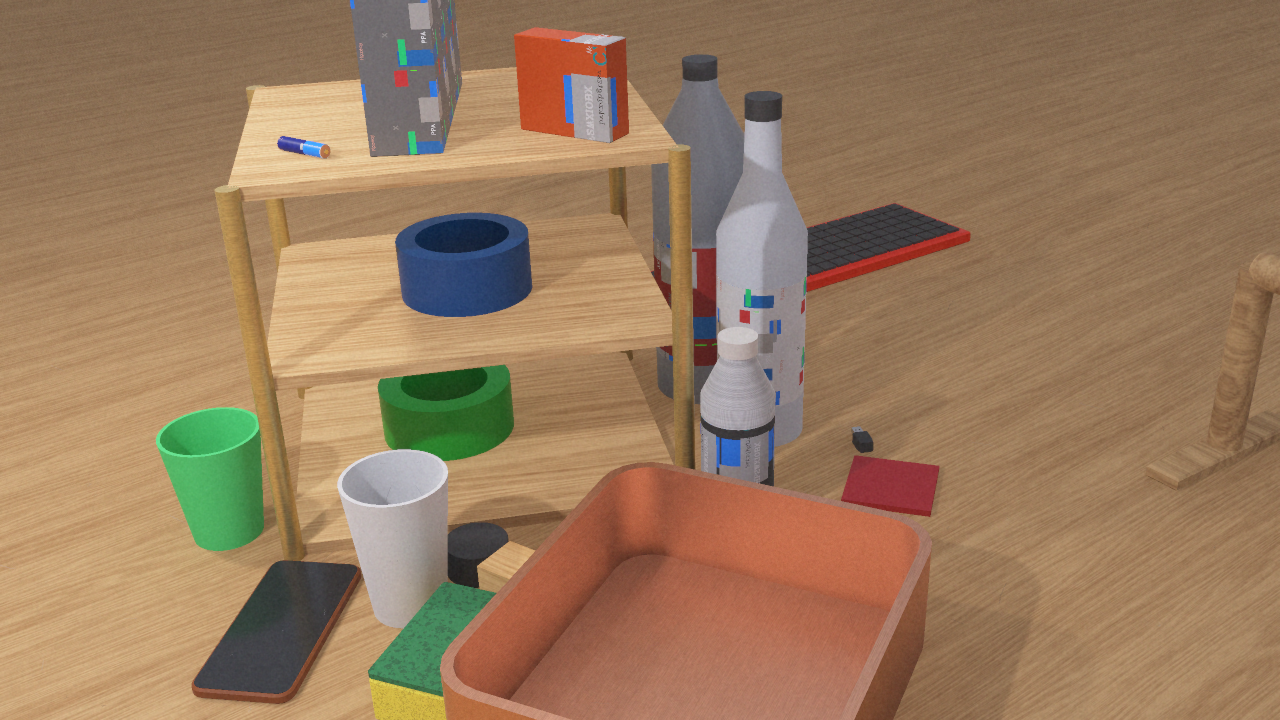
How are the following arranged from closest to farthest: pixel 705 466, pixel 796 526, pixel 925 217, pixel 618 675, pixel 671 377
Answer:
pixel 618 675, pixel 796 526, pixel 705 466, pixel 671 377, pixel 925 217

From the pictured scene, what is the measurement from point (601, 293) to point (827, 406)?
26.4 centimetres

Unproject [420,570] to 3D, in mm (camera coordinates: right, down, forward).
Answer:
(-152, 146, 893)

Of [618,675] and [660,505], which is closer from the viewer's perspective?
[618,675]

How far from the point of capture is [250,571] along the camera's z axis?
984 mm

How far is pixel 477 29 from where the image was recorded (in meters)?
2.679

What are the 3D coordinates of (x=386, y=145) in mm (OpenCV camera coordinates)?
(-180, -152, 915)

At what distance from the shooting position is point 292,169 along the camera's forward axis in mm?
899

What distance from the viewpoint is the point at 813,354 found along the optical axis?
1.283 metres

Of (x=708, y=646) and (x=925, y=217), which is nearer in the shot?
(x=708, y=646)

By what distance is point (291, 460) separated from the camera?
1131mm

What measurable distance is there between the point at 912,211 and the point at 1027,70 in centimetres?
80.1

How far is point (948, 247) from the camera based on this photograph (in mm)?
1519

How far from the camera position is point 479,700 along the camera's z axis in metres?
0.728

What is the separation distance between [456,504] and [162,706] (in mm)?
276

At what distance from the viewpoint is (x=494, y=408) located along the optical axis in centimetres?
110.6

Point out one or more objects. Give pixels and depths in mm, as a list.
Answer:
- battery (303, 147): 920 mm
- plug (861, 440): 1108 mm

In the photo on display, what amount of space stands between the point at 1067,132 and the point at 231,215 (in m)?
1.406
